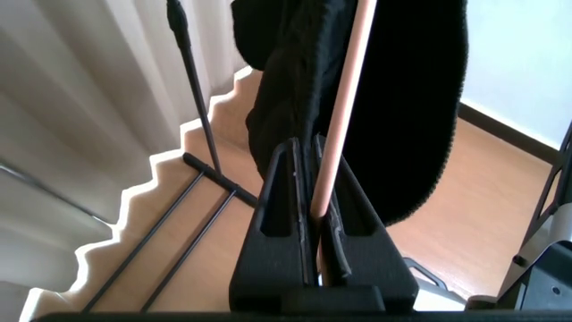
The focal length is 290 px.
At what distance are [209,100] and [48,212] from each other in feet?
2.540

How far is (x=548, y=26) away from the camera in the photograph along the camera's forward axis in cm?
109.4

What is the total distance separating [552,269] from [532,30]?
3.976 feet

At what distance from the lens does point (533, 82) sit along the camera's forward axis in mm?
1260

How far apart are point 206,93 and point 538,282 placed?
125.6cm

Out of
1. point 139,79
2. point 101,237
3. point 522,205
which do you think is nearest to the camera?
point 139,79

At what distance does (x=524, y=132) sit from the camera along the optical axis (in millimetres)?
1431

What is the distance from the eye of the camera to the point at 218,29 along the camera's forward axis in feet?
3.704

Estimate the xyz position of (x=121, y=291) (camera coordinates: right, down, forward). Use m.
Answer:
(-0.603, 0.486, 1.088)

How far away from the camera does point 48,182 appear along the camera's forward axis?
30.83 inches

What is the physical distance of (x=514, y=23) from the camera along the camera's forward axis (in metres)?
1.147

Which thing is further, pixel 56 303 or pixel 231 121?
pixel 231 121

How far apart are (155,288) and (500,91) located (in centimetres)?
172.9

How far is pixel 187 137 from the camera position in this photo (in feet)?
4.583

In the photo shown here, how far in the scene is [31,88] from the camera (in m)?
0.668

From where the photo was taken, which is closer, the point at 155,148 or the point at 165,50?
the point at 165,50

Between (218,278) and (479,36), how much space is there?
1.484m

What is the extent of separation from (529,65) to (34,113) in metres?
1.740

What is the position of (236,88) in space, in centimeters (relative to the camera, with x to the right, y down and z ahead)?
(-24.4, -37.9, 154.2)

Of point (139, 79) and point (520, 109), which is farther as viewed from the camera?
point (520, 109)

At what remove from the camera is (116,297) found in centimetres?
107.8

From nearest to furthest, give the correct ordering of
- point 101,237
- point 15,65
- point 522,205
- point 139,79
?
point 15,65 < point 139,79 < point 101,237 < point 522,205

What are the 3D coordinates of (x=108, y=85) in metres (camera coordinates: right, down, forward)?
(-0.508, -0.221, 0.852)
